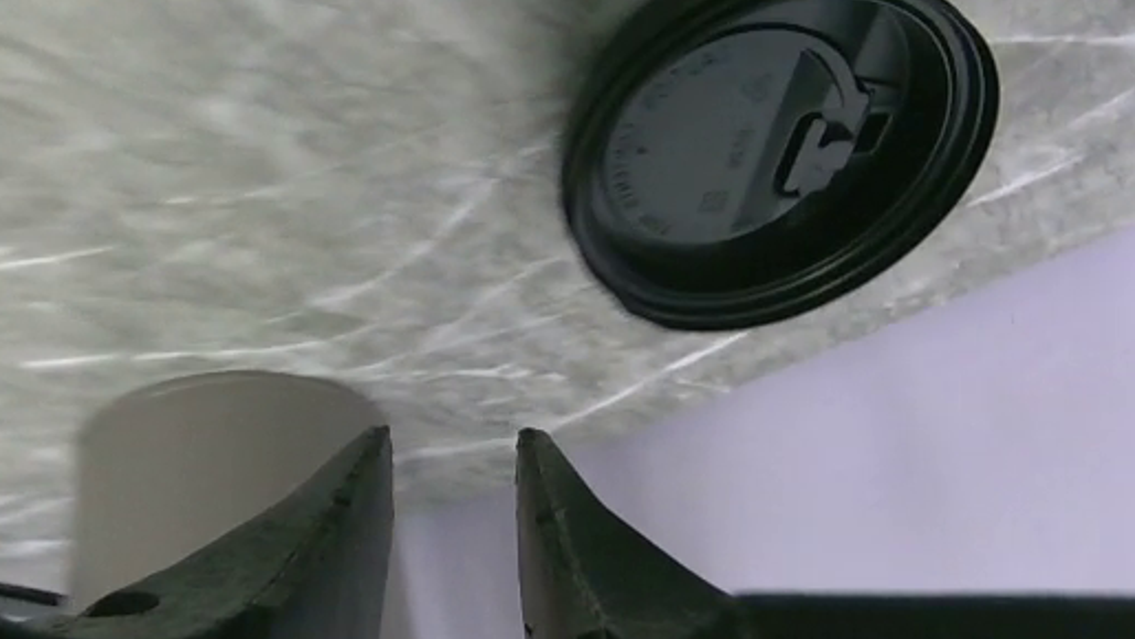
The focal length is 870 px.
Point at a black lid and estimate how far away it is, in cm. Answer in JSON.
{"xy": [781, 126], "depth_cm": 19.2}
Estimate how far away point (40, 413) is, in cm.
26.1
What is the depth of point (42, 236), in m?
0.201
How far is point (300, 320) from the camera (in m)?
0.247
